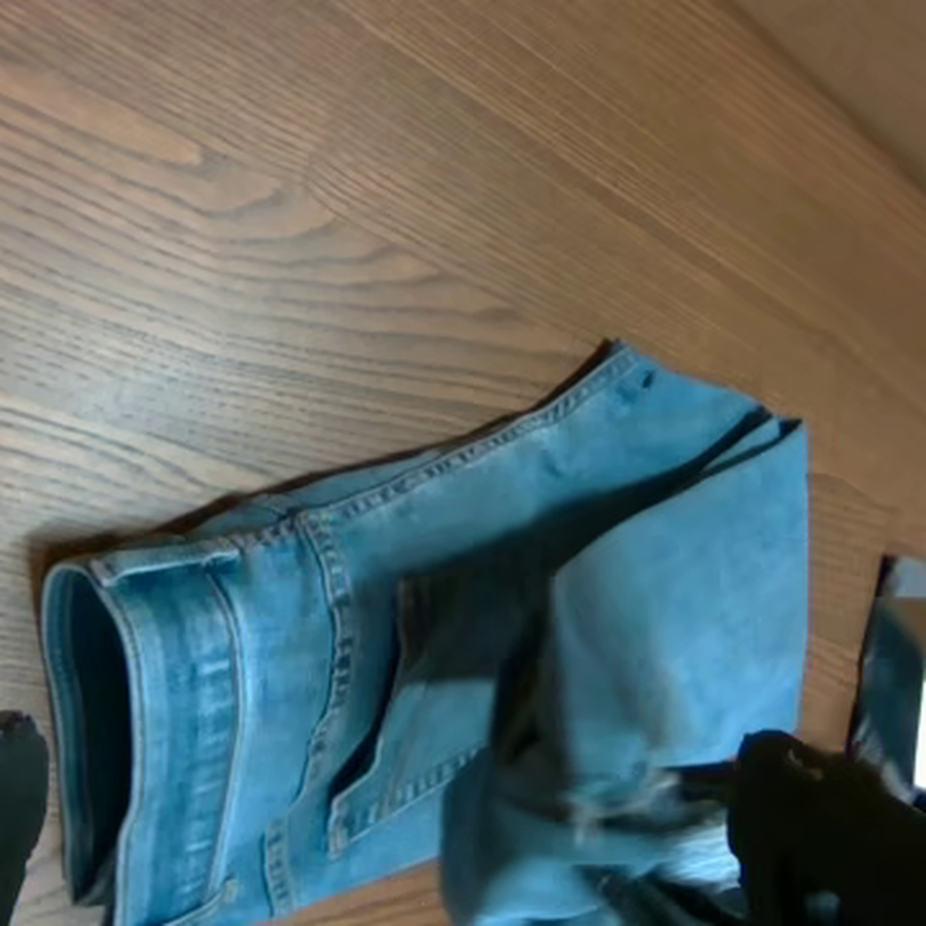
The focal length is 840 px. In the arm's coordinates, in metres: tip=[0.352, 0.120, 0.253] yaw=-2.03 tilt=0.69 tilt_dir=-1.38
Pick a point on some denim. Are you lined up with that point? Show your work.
Denim: at (279, 646)
Spot straight below the gripper: (3, 515)
Error right in the image ≈ 0.075 m
Error up in the image ≈ -0.042 m
Image right, in the arm's axes = (cos(yaw), sin(yaw)) = (cos(-2.03), sin(-2.03)) = (-0.443, -0.896)
Image up, in the arm's axes = (-sin(yaw), cos(yaw)) = (0.896, -0.443)
Move = error right × image right + error up × image up = 0.075 × (-0.443, -0.896) + (-0.042) × (0.896, -0.443) = (-0.071, -0.049) m
Target = tip + move = (0.352, 0.120) + (-0.071, -0.049) = (0.281, 0.071) m
Length of the move = √((-0.071)² + (-0.049)²) = 0.086 m
Lined up (within 0.02 m)? 0.086 ≥ 0.02, so no
